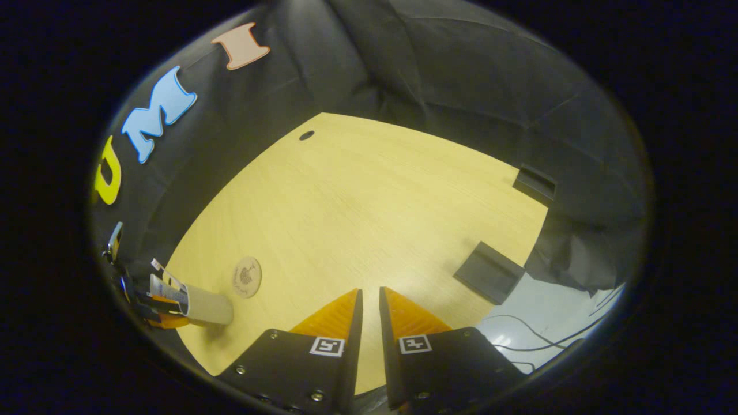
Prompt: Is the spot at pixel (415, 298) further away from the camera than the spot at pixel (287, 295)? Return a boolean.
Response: false

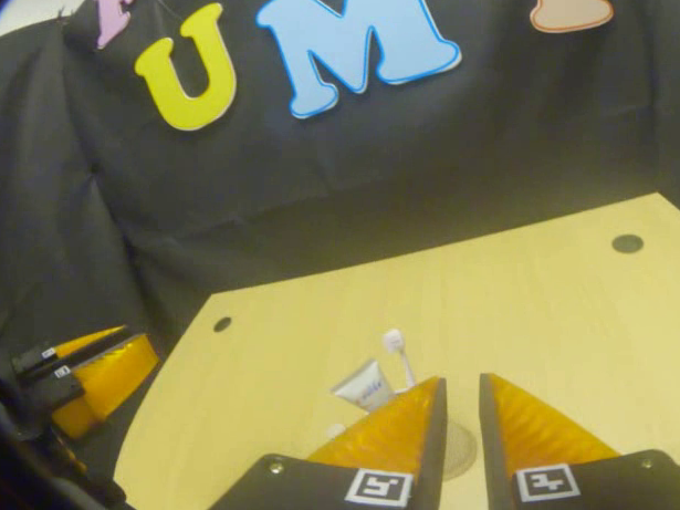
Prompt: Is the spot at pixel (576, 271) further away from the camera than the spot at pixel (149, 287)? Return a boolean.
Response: false

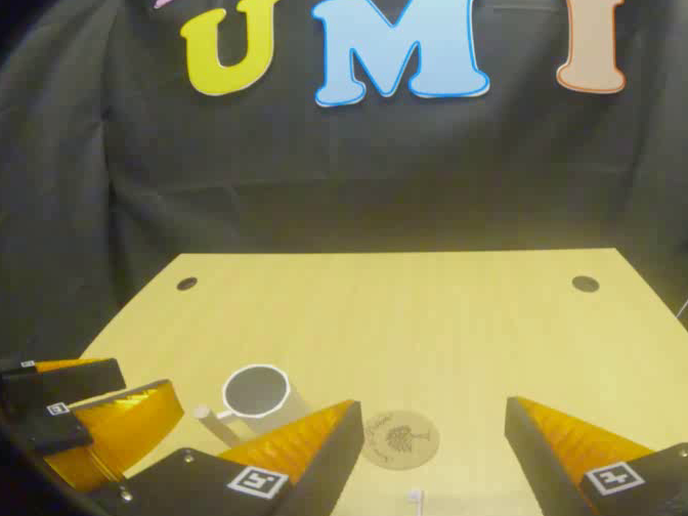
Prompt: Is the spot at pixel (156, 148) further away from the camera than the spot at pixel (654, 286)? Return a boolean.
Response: true

